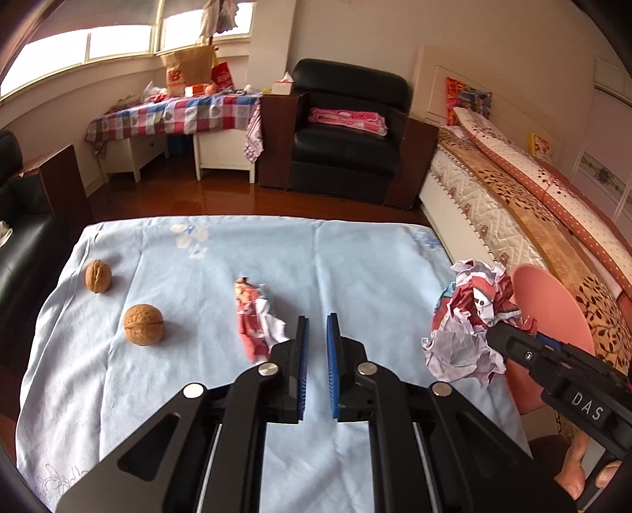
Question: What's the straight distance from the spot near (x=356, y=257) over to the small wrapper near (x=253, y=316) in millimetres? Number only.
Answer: 140

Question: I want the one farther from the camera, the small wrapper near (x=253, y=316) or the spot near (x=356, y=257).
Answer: spot near (x=356, y=257)

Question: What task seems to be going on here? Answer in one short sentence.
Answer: Someone seems to be using grippers to pick up crumpled wrappers from a table and drop them into a container.

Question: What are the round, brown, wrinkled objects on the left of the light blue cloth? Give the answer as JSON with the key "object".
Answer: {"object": "walnuts"}

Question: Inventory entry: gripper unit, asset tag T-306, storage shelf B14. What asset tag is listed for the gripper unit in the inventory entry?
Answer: T-306

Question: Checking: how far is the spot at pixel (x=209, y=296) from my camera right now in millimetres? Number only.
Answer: 216

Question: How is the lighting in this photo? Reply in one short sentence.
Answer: Daylight from the windows lights the room, and the window panes look overexposed.

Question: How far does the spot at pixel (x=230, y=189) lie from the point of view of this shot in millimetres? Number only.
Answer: 1301

